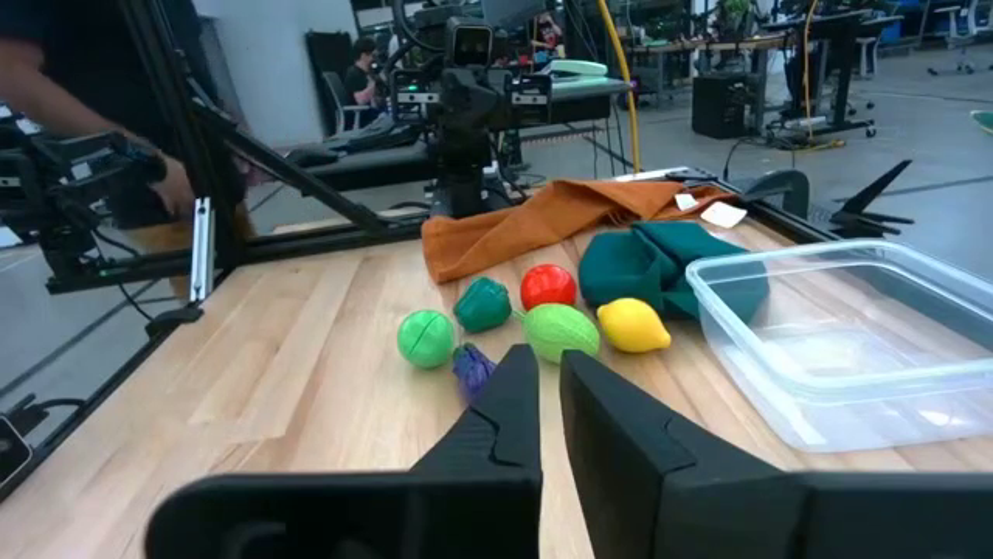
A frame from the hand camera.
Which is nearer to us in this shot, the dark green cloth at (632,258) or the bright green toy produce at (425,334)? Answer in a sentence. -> The dark green cloth at (632,258) and the bright green toy produce at (425,334) differ in depth, and the closer of them is the bright green toy produce.
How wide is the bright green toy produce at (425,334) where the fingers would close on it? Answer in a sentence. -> In reality, the bright green toy produce at (425,334) is 4.7 cm wide.
